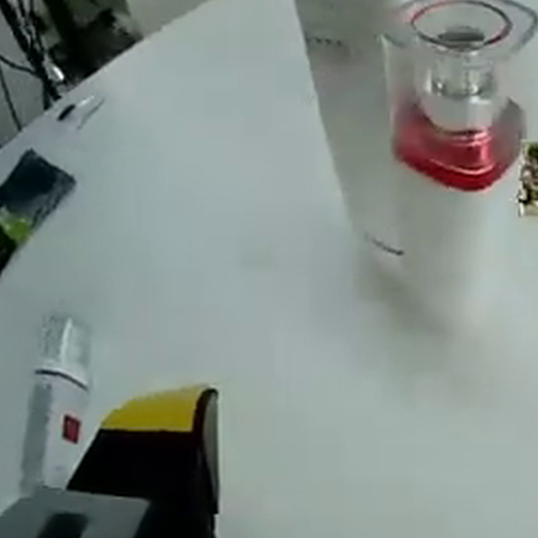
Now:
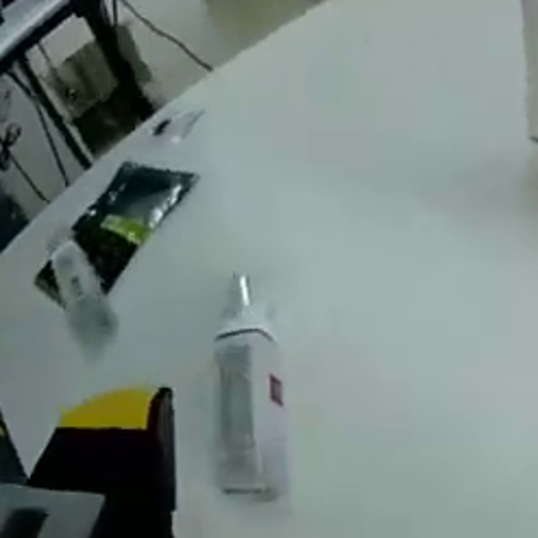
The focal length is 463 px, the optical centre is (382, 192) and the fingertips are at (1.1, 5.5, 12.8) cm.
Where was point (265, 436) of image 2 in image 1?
[52, 472]
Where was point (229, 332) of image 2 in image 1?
[43, 369]
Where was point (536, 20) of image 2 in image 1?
[333, 106]
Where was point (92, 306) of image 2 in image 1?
out of view
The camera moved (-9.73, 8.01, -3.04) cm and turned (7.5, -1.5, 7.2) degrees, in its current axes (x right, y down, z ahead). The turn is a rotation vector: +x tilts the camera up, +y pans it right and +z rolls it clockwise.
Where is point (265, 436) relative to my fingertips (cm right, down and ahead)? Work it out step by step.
Same point in image 1: (52, 472)
Lens distortion: too large to triangulate
Depth by eye ≈ 17.5 cm
Right of the camera ≈ -5.1 cm
Down from the camera ≈ 10.6 cm
Offset = (right, down, depth) - fingertips = (-5.1, 10.6, 17.5) - (1.1, 5.5, 12.8) = (-6.2, 5.1, 4.7) cm
Between the fingers? no
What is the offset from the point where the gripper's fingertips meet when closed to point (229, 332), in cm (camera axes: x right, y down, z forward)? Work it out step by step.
Same point in image 1: (43, 369)
Lens distortion: too large to triangulate
Depth by eye ≈ 21.8 cm
Right of the camera ≈ -7.7 cm
Down from the camera ≈ 7.1 cm
Offset = (right, down, depth) - fingertips = (-7.7, 7.1, 21.8) - (1.1, 5.5, 12.8) = (-8.8, 1.6, 9.0) cm
Between the fingers? no
